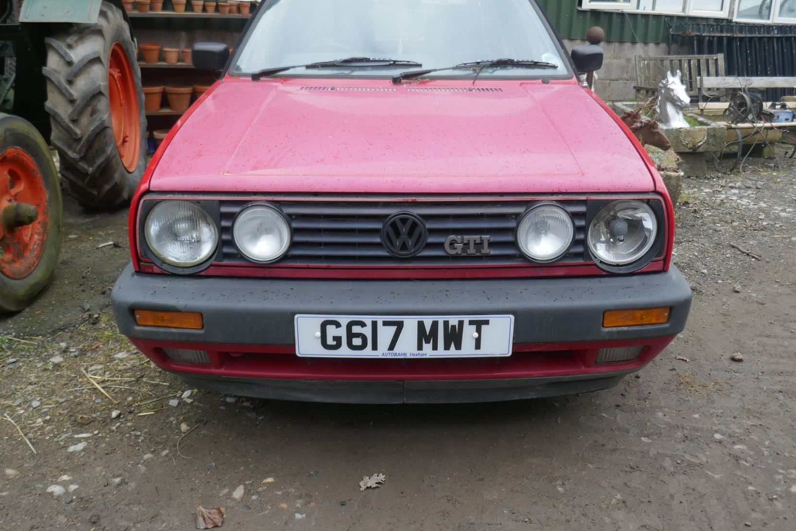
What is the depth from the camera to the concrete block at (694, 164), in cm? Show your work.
Edges: (681, 165), (706, 165)
Physical size parallel to the image plane ≈ 24.9 cm
Size in pixels = 706 - 681 = 25 px
Focal length ≈ 650 px
Distance from the camera = focal length · physical size / size in pixels = 650 · 24.9 / 25 = 647.4 cm
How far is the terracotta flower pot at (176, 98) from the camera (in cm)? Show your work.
Edges: (163, 89), (193, 89)
Physical size parallel to the image plane ≈ 30.1 cm
Size in pixels = 193 - 163 = 30 px
Distance from the camera = focal length · physical size / size in pixels = 650 · 30.1 / 30 = 652.2 cm
